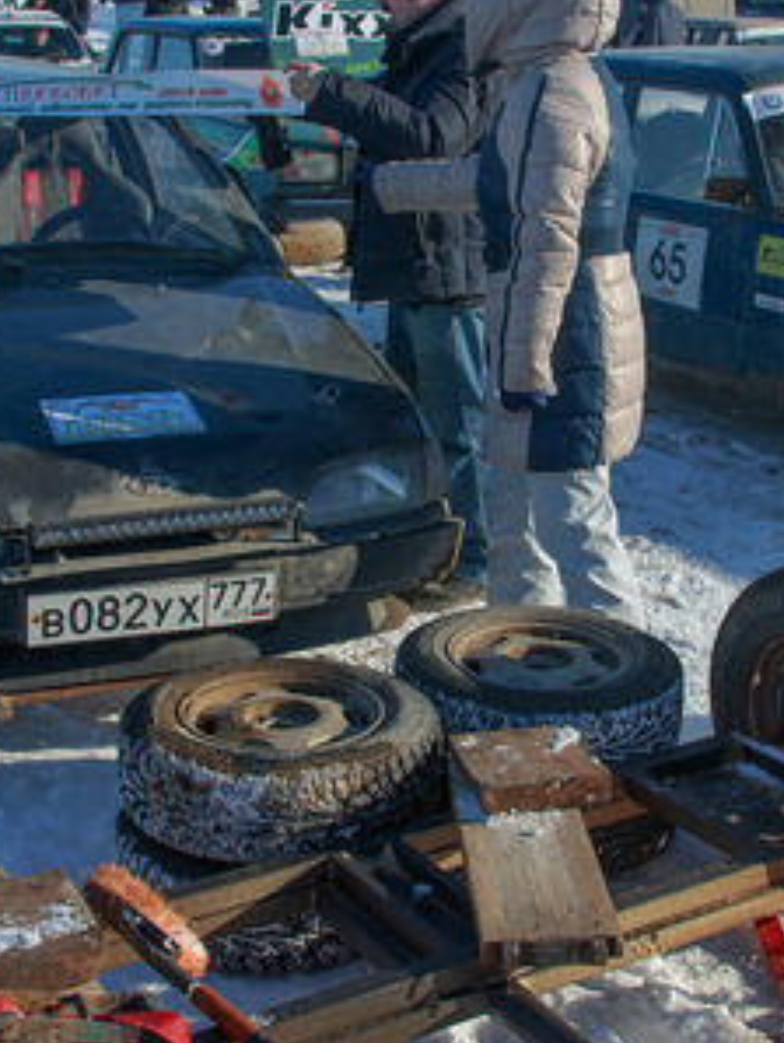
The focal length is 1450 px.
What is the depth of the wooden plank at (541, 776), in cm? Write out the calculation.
Edge pixels: (452, 781), (611, 773)
True span: about 28.7 cm
Span in the image = sqrt((611 - 452)^2 + (781 - 773)^2) = 159 px
Depth = focal length * true span / span in the image = 1450 * 28.7 / 159 = 261.7 cm
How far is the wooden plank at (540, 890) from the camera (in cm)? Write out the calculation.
Edge pixels: (528, 812), (553, 964)
True span: about 24.6 cm
Span in the image = sqrt((553 - 528)^2 + (964 - 812)^2) = 154 px
Depth = focal length * true span / span in the image = 1450 * 24.6 / 154 = 231.6 cm
